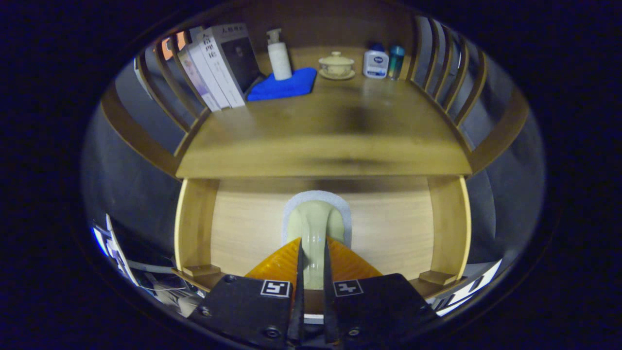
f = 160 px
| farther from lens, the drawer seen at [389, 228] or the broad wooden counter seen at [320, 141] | the drawer |
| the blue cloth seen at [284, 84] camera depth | 277 mm |
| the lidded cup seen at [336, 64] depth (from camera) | 245 mm |
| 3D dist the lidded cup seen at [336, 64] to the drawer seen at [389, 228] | 397 mm |
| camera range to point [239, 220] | 289 mm |
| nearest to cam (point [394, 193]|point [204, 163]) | point [204, 163] |
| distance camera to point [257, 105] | 274 mm |
